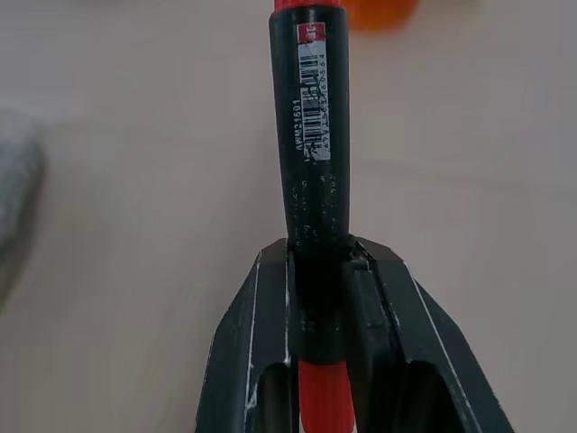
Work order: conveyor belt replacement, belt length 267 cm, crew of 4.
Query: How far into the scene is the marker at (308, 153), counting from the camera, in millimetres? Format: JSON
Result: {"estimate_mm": 78}
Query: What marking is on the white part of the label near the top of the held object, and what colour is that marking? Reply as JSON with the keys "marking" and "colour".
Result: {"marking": "barcode", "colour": "black"}
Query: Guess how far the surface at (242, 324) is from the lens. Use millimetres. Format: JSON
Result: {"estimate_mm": 63}
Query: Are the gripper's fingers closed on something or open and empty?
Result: Closed on something
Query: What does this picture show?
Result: A dark gripper holds a black, pen-like object with red ends and a barcode label above a pale surface, with a blurry grey thing at the left and an orange one at the top.
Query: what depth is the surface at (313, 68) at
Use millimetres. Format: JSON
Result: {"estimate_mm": 74}
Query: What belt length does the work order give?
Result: 267 cm
